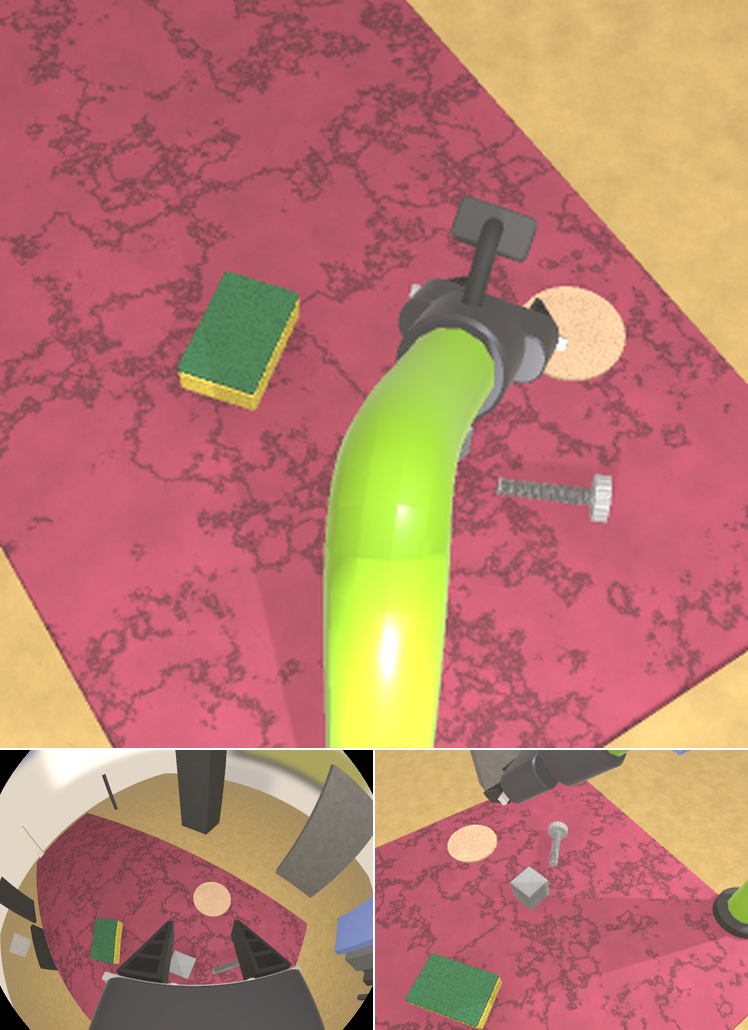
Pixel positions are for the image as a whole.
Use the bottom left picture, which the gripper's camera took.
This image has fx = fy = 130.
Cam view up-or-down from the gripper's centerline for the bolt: Down
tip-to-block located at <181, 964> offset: 2.4 cm to the left / 15.0 cm down / 6.3 cm forward
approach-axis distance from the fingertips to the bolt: 6.6 cm
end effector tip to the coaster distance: 23.4 cm
